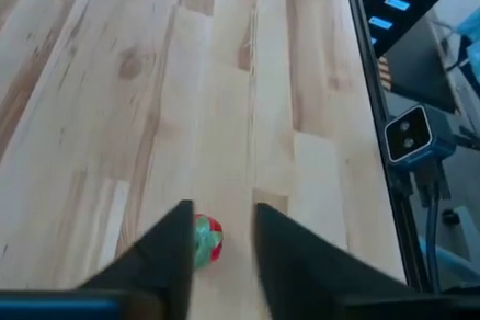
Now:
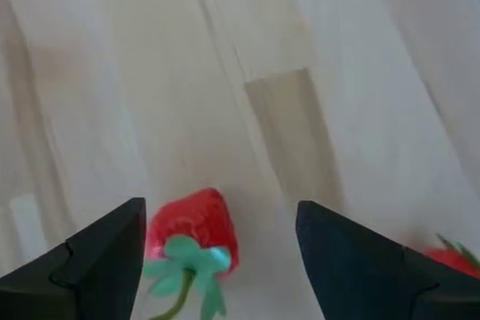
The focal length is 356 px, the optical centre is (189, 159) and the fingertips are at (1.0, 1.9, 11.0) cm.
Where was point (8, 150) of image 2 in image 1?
[128, 158]
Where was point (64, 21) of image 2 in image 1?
[181, 116]
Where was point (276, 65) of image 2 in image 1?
[273, 187]
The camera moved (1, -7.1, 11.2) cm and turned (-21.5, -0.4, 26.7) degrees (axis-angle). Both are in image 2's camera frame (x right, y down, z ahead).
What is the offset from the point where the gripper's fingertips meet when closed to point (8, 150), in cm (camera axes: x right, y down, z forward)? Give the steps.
In image 1: (128, 158)
Lens distortion: small
Corrected for the turn = (128, 158) rotated by (21.5, 0.4, -26.7) degrees = (101, 53)
Parallax in y = 53 − 150 = -97 px
Pixels from centre = 53 − 159 = -106 px
Depth = (focal length × move down − pixels from centre × move ahead) ÷ parallax = (356 × (-7.1) − (-106) × 11.2) ÷ (-97) = (-2527.6 − (-1187.2)) ÷ (-97) = -1340.4 ÷ (-97) = 13.8 cm
Right of the camera = (x − centre x) × depth ÷ focal length = (8 − 189) × 13.8 ÷ 356 = -7.0 cm
Down from the camera = (y − centre y) × depth ÷ focal length = (150 − 159) × 13.8 ÷ 356 = -0.3 cm
Offset = (right, down, depth) − fingertips = (-7.0, -0.3, 13.8) − (1.0, 1.9, 11.0) = (-8.0, -2.2, 2.8) cm
Is that point where the fingertips would close? no
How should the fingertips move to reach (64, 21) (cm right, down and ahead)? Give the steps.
In image 1: (181, 116)
Lens distortion: small
Corrected for the turn = (181, 116) rotated by (21.5, 0.4, -26.7) degrees = (128, -19)
Parallax in x = 128 − 64 = 64 px
Pixels from centre = 128 − 189 = -61 px
Depth = (focal length × move right − pixels from centre × move ahead) ÷ parallax = (356 × 1 − (-61) × 11.2) ÷ 64 = (356 − (-683.2)) ÷ 64 = 1039.2 ÷ 64 = 16.2 cm
Right of the camera ≈ -5.8 cm
Down from the camera ≈ -6.4 cm
Offset = (right, down, depth) − fingertips = (-5.8, -6.4, 16.2) − (1.0, 1.9, 11.0) = (-6.8, -8.3, 5.2) cm
Is that point where the fingertips would close? no
